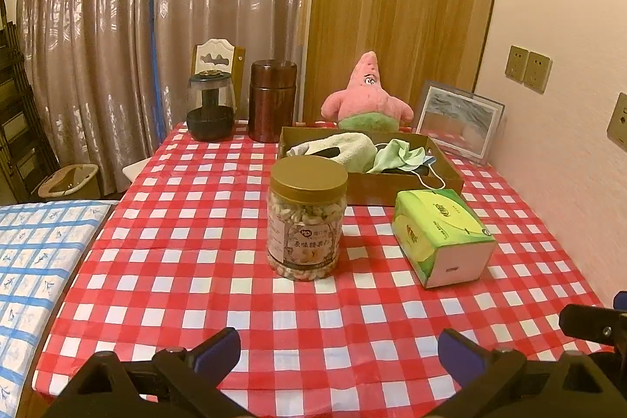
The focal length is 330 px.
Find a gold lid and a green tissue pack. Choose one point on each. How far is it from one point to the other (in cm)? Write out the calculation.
Gold lid: at (310, 178), depth ≈ 36.4 cm
Green tissue pack: at (440, 236), depth ≈ 38.4 cm
Difference in the image plane ≈ 17.0 cm
Depth difference = 38.4 − 36.4 = 2.0 cm
Straight-line distance = √(difference in the image plane² + depth difference²) = √(17.0² + 2.0²) = 17.1 cm
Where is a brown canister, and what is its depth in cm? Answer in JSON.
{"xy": [273, 101], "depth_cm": 68.1}
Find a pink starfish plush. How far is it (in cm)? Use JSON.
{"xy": [368, 95], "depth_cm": 70.8}
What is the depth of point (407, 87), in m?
0.83
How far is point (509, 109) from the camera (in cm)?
69.3
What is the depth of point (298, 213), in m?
0.36
